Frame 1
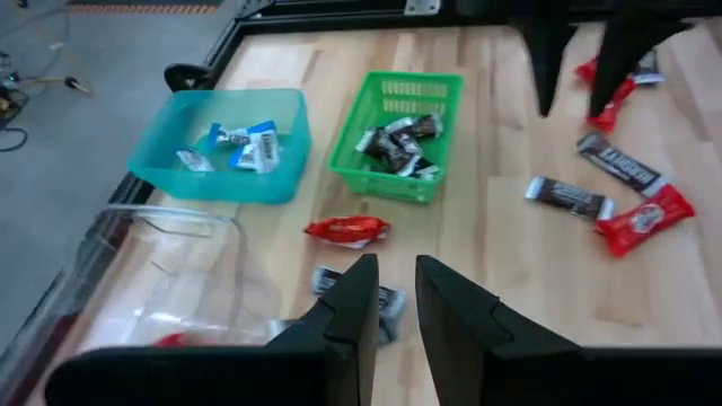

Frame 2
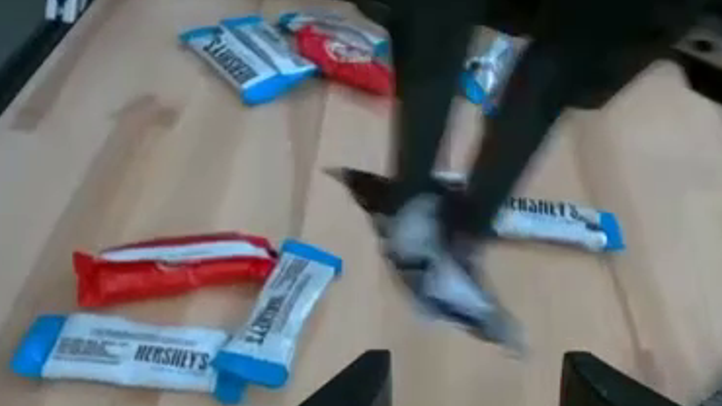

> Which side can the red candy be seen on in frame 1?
Right
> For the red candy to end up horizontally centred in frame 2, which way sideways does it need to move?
Right
